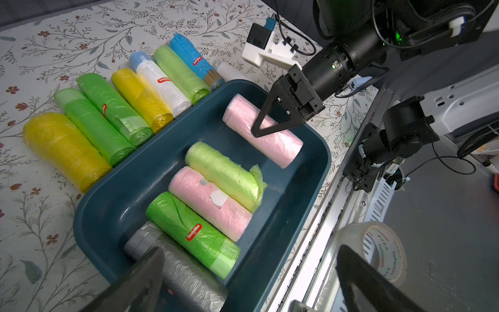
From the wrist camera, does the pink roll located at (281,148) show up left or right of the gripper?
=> right
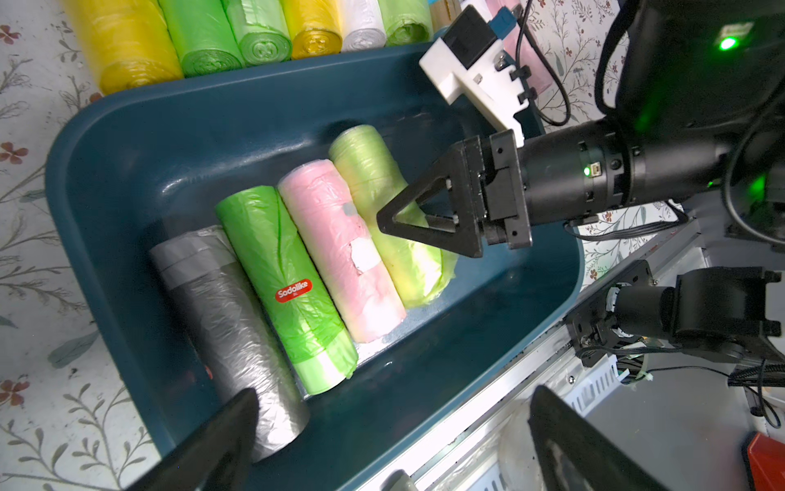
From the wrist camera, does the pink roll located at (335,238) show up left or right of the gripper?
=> left
